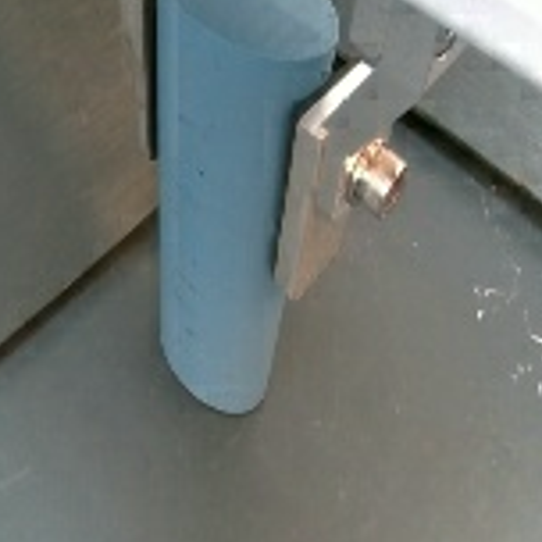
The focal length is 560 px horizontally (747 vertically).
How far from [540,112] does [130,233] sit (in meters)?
0.169

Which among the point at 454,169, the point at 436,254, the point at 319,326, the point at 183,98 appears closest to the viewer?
the point at 183,98

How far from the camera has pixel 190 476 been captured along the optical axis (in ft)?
0.556

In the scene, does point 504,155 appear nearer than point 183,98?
No

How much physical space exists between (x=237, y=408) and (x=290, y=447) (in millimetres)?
20

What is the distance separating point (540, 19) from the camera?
71 millimetres

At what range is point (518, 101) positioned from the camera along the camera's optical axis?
0.246 meters

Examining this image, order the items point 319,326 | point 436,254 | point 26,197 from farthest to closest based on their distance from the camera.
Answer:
point 436,254 > point 319,326 > point 26,197

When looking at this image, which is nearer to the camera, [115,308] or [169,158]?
[169,158]

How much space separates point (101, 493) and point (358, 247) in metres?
0.121

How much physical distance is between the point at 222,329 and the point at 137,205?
0.066 m

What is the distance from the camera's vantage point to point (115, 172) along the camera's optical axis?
0.199 metres

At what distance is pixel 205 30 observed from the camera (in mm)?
115

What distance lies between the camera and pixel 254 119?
4.85 inches

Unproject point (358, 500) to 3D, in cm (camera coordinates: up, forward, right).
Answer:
(-5.3, 17.5, 2.7)

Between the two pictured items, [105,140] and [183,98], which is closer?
[183,98]

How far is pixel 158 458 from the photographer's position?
6.69 inches

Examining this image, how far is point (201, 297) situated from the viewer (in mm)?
156

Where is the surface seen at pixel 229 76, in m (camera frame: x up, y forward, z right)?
(0.030, 0.118, -0.009)

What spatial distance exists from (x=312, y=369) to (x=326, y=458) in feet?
0.083

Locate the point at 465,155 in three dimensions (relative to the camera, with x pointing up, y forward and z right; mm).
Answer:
(38, 261, 85)

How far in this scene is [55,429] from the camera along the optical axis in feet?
0.553
